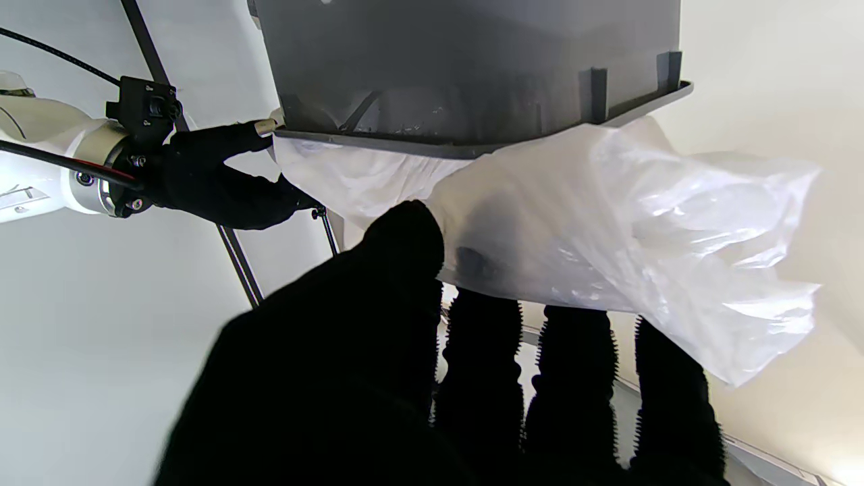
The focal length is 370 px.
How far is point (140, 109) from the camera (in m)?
0.282
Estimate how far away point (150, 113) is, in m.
0.289
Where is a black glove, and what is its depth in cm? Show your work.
Position in the image: (196, 186)
Endpoints: (222, 126), (236, 228)
Size in pixels = sqrt((236 - 222)**2 + (228 - 126)**2) = 103 px
Actual size ~ 7.9 cm
Depth = focal length * actual size / size in pixels = 370 * 7.9 / 103 = 28.4 cm
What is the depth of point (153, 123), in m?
0.294
